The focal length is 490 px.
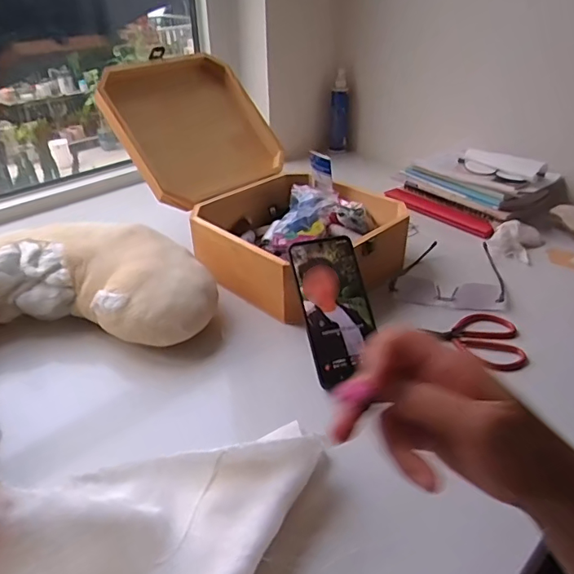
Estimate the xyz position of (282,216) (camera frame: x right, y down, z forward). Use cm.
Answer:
(-0.7, -10.7, 75.1)

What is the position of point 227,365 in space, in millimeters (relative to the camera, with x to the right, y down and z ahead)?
(-73, 97, 607)

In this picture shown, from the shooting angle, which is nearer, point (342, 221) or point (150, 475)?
point (150, 475)

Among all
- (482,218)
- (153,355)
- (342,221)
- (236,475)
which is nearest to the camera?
(236,475)

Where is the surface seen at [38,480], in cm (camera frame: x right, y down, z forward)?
(-27.2, 21.2, 54.0)

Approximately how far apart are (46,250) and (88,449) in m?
0.240

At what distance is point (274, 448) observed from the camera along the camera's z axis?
390 millimetres

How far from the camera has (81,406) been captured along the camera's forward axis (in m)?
0.585

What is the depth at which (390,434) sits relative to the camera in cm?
27.9

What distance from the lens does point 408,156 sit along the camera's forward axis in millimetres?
1085

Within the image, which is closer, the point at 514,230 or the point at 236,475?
the point at 236,475

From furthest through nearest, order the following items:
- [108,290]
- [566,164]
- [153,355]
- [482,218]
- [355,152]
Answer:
1. [355,152]
2. [566,164]
3. [482,218]
4. [153,355]
5. [108,290]

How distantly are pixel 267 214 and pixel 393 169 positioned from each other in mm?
493

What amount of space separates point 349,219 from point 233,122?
0.913 feet

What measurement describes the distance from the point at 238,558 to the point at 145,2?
8.182 ft

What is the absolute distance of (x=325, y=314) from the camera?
0.534 metres

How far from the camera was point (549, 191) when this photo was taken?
0.904 m

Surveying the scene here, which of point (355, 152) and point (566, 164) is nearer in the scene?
point (566, 164)

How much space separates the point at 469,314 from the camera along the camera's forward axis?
2.096ft

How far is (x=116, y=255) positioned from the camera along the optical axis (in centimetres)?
59.3

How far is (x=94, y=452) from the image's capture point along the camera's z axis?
57.2 centimetres

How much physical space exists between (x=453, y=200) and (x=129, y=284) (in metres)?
0.569

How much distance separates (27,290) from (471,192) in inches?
27.04
